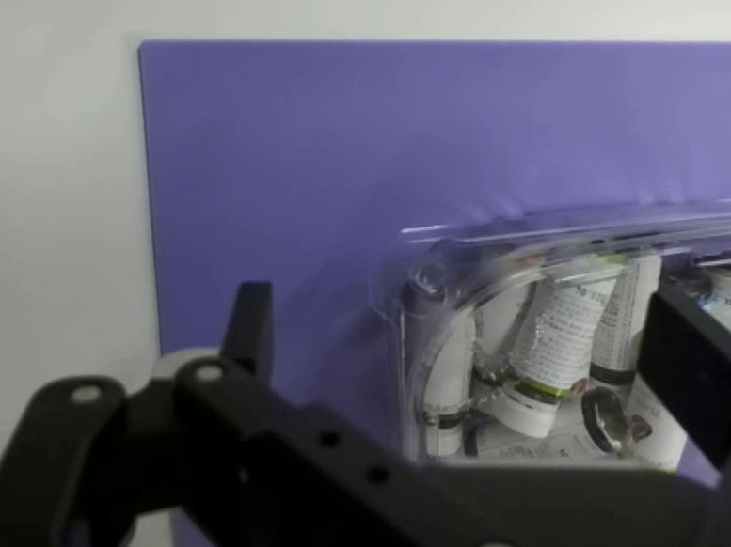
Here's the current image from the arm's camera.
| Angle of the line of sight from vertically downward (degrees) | 29 |
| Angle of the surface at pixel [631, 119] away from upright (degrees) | 89 |
